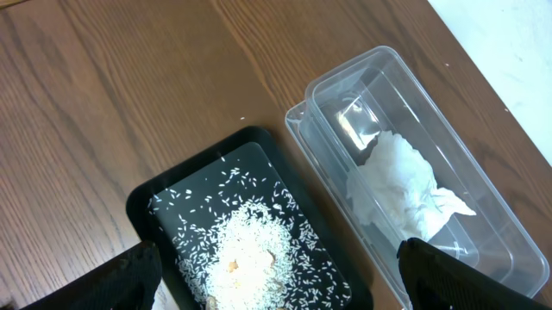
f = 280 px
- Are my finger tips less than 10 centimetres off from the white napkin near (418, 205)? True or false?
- False
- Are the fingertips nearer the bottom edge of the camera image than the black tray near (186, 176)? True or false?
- True
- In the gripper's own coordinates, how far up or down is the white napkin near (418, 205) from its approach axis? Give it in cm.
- 14.8 centimetres down
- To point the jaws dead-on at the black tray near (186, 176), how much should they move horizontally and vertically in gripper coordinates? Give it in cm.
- 11.6 centimetres to the left / 10.9 centimetres down
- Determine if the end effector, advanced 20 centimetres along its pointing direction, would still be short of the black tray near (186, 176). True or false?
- True
